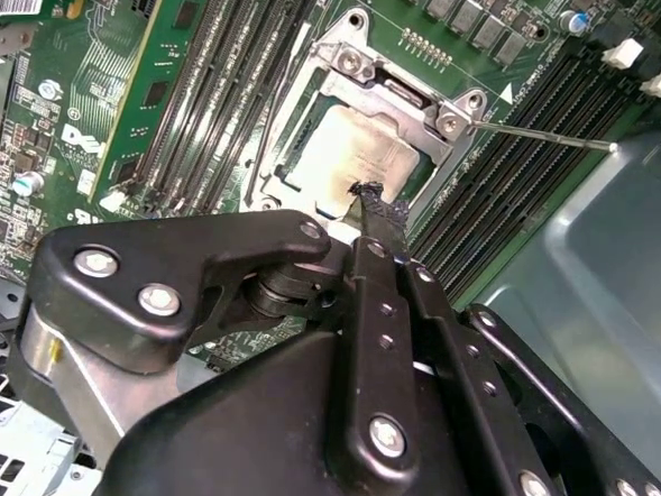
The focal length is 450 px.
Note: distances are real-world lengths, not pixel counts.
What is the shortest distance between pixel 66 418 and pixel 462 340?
7.8 centimetres

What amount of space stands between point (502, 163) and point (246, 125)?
108mm

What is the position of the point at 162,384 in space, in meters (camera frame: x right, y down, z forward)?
(-0.027, 0.022, 0.071)

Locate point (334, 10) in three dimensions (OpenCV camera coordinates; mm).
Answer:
(2, -86, 162)

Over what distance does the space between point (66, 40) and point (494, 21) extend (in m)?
0.159

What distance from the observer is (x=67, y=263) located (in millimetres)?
68

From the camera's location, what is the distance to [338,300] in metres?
0.110

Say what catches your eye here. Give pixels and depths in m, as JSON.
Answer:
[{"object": "thin metal locking lever", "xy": [541, 134], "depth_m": 0.182}, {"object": "cpu cover", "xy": [397, 93], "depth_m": 0.172}]

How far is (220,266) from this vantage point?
8.9cm

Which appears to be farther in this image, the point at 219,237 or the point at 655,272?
the point at 655,272

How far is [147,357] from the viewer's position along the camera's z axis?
2.68 inches

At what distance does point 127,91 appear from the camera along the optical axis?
14.6 cm

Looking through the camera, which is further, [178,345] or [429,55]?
[429,55]

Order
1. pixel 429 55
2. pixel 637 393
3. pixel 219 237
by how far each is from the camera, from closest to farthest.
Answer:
pixel 219 237, pixel 637 393, pixel 429 55

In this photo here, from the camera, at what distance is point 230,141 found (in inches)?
7.29

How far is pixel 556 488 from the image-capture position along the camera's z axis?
0.220 ft

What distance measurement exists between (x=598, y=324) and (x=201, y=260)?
142 millimetres

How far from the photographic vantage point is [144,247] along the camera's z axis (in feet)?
0.262
